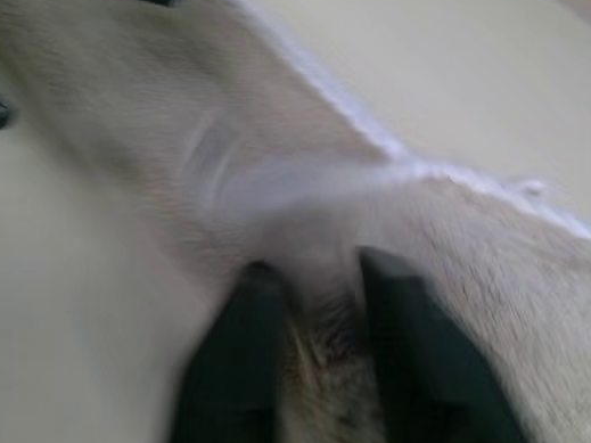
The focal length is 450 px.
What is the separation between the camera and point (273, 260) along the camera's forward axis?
3.97 inches

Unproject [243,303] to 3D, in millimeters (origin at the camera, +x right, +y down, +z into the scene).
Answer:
(-9, 14, 74)

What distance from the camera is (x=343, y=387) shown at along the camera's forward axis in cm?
8.1

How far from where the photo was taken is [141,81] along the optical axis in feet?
0.475

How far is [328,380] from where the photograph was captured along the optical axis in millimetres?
82

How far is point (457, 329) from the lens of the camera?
2.75 inches

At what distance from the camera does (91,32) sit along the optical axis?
14.8 cm

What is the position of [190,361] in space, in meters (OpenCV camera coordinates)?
(-0.017, 0.023, 0.071)

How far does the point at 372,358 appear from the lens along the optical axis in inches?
3.15

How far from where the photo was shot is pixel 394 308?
2.90 inches

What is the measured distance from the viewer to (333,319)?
8.7cm

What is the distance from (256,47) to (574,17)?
1.065 ft

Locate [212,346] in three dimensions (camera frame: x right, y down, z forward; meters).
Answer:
(-0.013, 0.019, 0.068)
